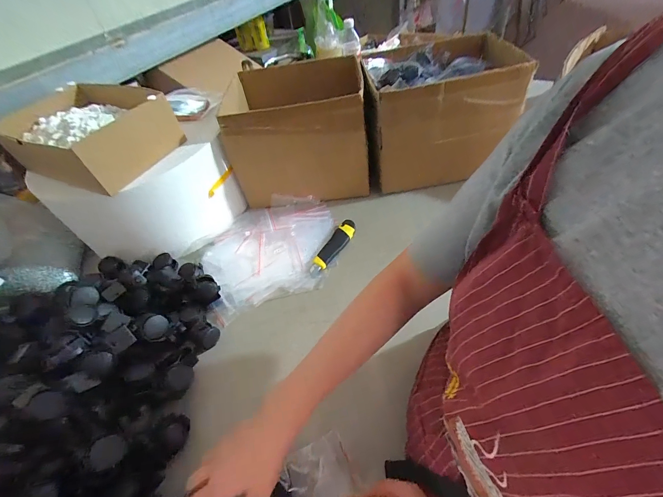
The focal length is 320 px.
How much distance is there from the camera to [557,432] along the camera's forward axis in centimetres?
17.7

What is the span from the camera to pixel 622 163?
18.5cm

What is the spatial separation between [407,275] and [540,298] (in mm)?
198

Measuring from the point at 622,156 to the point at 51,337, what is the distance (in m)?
0.717

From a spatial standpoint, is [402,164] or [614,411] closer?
[614,411]

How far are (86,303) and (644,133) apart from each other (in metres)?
0.709

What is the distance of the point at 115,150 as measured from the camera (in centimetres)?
62.1

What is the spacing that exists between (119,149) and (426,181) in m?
0.658

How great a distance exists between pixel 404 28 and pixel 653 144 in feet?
4.366

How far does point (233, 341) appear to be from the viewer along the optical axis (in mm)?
571

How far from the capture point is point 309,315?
58.4 centimetres

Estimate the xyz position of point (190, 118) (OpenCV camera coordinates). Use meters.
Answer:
(-0.326, -0.301, 0.730)

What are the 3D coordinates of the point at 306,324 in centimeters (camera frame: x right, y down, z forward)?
(-4.6, 13.9, 57.5)

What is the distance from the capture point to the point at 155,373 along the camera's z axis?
0.491m

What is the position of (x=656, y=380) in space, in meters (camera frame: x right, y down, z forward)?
(0.155, 0.063, 0.150)

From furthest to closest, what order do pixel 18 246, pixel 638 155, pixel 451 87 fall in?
pixel 18 246
pixel 451 87
pixel 638 155

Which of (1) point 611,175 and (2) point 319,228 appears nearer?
(1) point 611,175

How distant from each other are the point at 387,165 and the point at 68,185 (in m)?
0.660

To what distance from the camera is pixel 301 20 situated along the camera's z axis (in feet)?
5.412

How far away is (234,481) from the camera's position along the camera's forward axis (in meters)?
0.347

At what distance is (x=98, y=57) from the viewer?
0.805m

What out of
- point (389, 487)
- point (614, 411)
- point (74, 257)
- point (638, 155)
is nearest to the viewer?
point (614, 411)
